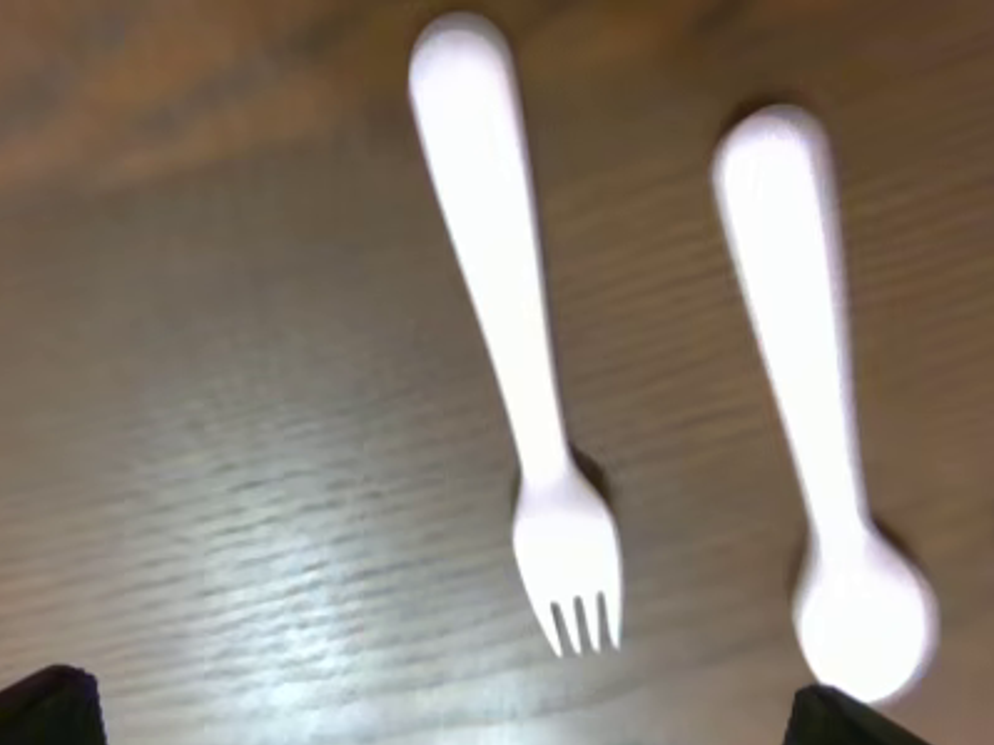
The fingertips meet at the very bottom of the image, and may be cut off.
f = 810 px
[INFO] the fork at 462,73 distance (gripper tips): 5.6 inches
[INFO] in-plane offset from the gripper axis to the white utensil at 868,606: 4.5 inches to the right, 2.2 inches down
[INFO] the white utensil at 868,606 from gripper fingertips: 6.4 inches
